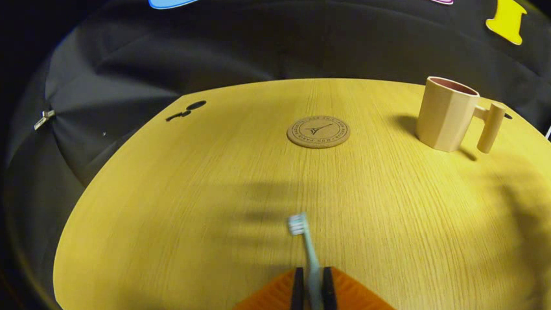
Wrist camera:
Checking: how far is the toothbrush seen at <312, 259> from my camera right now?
5.4 in
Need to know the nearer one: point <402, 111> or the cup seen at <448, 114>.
the cup seen at <448, 114>
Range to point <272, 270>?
5.4 in
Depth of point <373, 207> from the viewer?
6.6 in
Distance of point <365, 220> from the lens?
6.2 in
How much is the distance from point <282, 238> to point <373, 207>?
3.5 in
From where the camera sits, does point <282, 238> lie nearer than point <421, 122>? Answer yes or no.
yes
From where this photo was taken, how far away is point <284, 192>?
8.0 in
